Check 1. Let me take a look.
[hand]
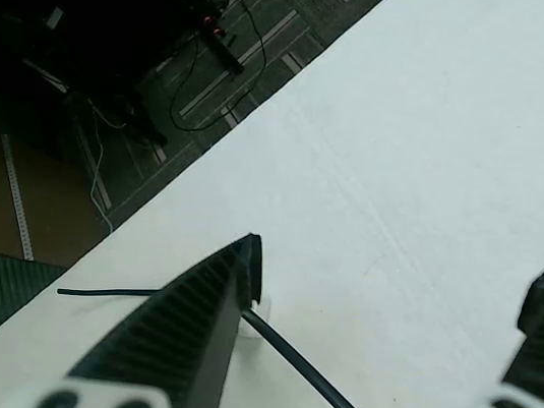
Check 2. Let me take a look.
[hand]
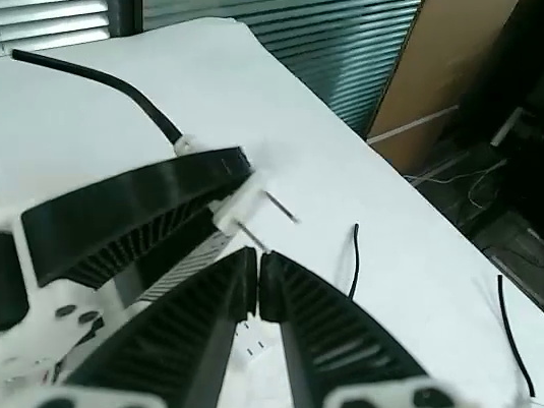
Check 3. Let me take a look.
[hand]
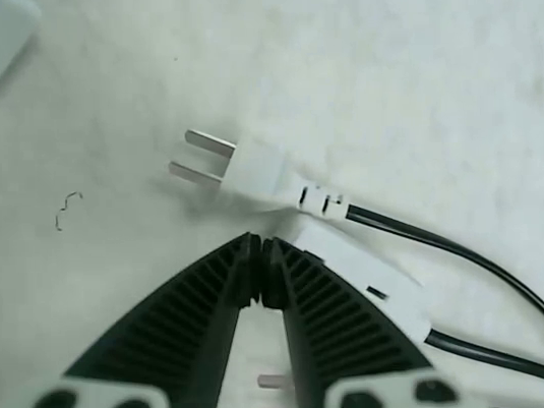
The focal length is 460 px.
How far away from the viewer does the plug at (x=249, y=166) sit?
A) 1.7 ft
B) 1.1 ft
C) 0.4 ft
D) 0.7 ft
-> C
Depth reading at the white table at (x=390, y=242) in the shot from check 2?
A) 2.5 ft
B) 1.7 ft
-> B
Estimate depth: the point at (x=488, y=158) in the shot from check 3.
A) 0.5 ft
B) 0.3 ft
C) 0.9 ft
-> A
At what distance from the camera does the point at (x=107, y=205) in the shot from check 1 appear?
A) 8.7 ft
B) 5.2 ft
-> B
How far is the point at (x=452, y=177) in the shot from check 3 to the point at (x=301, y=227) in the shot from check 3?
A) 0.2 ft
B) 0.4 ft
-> A
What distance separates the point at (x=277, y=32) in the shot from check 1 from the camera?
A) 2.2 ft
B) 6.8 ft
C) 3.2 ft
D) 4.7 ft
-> D
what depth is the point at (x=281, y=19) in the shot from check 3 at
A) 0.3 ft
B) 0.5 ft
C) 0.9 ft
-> B
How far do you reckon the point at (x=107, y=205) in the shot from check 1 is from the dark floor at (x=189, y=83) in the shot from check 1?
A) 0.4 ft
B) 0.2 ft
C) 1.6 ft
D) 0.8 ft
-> C
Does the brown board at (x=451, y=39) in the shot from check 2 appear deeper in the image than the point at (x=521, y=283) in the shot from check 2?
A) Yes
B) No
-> B
